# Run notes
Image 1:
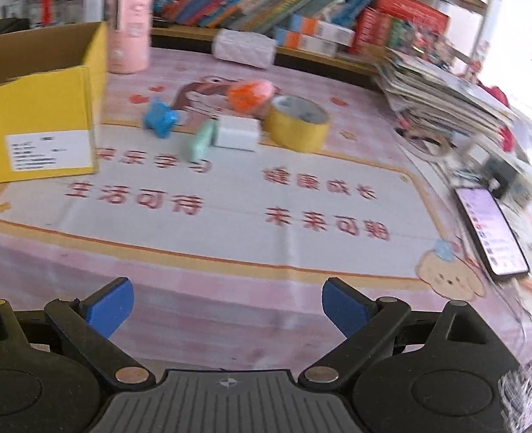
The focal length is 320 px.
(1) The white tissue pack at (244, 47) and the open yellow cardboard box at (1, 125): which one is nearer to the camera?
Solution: The open yellow cardboard box is nearer.
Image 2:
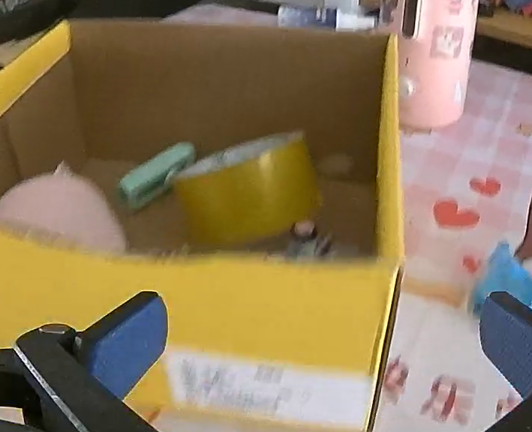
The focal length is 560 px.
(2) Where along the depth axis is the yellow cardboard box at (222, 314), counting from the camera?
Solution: Approximately 20.3 centimeters.
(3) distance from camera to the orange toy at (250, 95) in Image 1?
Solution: Roughly 39.1 centimeters from the viewpoint.
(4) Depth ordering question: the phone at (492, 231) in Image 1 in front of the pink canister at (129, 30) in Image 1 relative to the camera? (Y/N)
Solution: Y.
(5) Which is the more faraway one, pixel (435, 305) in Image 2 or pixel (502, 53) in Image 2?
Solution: That would be pixel (502, 53) in Image 2.
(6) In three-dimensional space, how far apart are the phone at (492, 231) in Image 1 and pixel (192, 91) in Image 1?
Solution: Looks like 48.8 centimeters.
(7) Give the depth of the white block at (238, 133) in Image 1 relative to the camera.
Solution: Looks like 36.3 centimeters.
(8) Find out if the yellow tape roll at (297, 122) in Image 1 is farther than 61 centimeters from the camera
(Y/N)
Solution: N.
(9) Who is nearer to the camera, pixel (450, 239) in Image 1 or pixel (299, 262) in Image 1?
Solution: Pixel (299, 262) in Image 1 is nearer the lens.
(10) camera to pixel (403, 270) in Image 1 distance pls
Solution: 29.5 centimeters, roughly.
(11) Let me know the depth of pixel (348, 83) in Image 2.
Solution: Approximately 35.6 centimeters.
